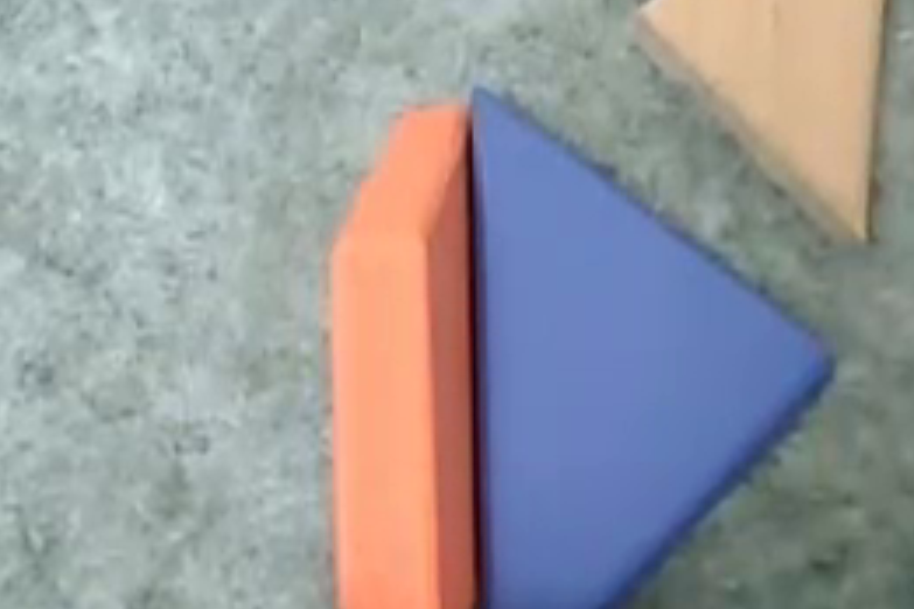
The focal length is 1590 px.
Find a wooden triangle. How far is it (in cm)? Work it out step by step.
Location: (793, 26)
Opposite edges: (638, 14), (883, 30)
Size in the image = sqrt((883 - 638)^2 + (30 - 14)^2) = 246 px
Physical size: about 2.3 cm
Distance from the camera = focal length * physical size / size in the image = 1590 * 2.3 / 246 = 14.9 cm
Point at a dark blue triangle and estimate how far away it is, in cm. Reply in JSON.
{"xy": [621, 376], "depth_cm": 14.4}
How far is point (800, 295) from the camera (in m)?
0.154
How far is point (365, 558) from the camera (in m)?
0.137
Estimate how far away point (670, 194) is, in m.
0.160
